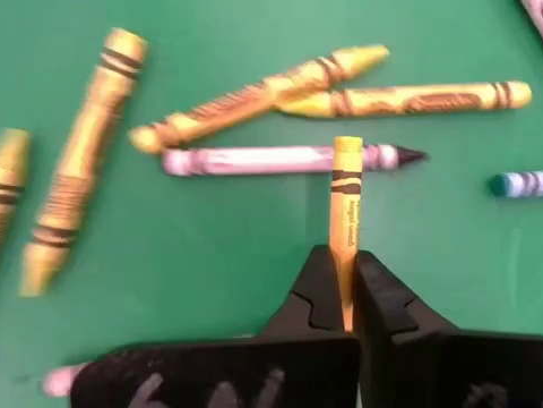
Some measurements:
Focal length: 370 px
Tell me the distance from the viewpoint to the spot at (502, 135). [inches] about 5.1 in
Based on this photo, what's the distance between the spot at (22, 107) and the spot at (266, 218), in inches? about 3.6 in
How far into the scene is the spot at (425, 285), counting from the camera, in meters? about 0.128 m
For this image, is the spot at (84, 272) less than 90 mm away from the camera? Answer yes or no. no
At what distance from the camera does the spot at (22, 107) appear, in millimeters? about 133 mm
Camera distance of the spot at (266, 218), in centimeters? about 13.1 cm
